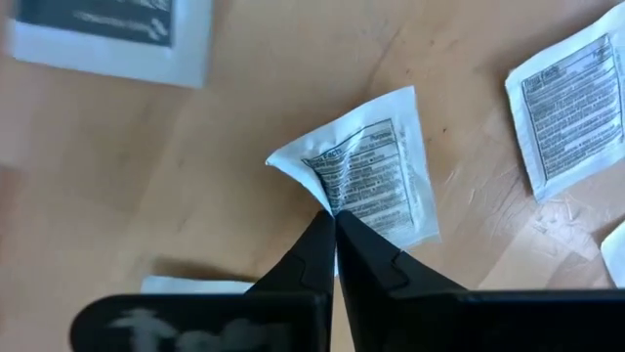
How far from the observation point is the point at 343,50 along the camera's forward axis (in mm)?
95

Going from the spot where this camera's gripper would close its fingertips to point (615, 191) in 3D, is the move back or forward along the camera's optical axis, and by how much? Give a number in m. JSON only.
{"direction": "forward", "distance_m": 0.020}

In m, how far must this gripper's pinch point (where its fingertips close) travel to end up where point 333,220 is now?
0.012

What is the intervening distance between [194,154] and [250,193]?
21 millimetres

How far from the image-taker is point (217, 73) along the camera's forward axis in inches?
3.60

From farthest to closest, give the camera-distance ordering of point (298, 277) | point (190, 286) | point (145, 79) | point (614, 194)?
point (614, 194)
point (190, 286)
point (145, 79)
point (298, 277)

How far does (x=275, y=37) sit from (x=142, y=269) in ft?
0.282

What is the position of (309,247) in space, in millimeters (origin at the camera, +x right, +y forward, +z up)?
(0, 77, -18)

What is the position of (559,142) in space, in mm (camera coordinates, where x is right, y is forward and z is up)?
(92, 117, 12)

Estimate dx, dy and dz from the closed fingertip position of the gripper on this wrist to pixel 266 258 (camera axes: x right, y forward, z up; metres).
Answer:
(-0.026, 0.003, -0.011)

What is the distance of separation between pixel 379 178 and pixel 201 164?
0.058 m

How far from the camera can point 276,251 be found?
112 millimetres

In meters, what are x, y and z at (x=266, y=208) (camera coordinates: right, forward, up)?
(-0.015, 0.107, -0.012)

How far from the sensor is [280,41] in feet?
0.301

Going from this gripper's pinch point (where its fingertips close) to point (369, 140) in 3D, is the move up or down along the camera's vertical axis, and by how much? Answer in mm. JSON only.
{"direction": "up", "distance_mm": 29}

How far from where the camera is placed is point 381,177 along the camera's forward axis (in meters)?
0.109

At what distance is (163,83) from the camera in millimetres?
90

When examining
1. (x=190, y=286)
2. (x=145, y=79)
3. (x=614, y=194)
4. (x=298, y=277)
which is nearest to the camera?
(x=298, y=277)

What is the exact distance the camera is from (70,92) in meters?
0.087

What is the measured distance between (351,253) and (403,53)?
2.47 inches

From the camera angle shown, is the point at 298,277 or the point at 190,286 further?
the point at 190,286

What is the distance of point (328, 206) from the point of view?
0.356 feet

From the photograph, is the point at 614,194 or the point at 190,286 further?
the point at 614,194

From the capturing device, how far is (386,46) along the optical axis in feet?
0.318

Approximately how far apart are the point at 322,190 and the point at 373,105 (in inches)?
1.26

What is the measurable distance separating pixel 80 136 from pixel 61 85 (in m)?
0.014

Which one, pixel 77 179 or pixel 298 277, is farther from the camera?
pixel 77 179
